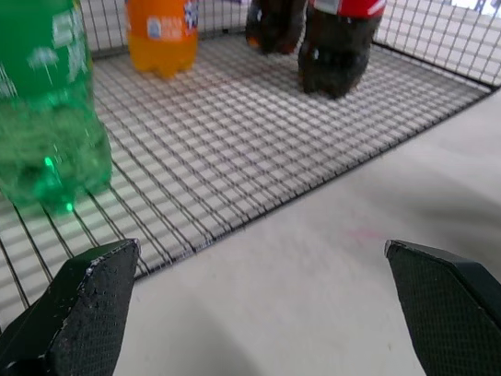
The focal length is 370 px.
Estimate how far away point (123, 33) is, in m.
0.35
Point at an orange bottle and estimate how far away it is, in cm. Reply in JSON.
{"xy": [161, 34], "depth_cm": 29.3}
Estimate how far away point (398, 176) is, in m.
0.24
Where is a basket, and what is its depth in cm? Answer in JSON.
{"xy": [240, 147], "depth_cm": 25.4}
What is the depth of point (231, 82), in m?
0.33
